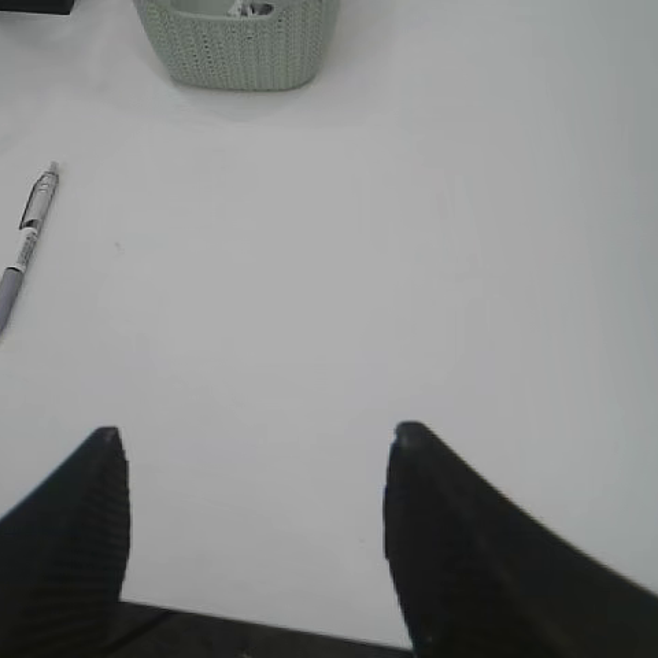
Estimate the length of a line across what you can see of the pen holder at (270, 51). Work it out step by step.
True size ≈ 12.8 cm
Edge pixels: (152, 45), (326, 45)
Apparent size = 326 - 152 = 174 px
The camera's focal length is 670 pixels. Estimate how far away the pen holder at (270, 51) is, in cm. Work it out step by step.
Depth = focal length * true size / apparent size = 670 * 12.8 / 174 = 49.3 cm
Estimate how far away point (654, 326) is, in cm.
40.4
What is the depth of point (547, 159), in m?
0.472
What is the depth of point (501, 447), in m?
0.376
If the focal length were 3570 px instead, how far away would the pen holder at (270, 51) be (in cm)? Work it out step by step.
Depth = focal length * true size / apparent size = 3570 * 12.8 / 174 = 262.6 cm
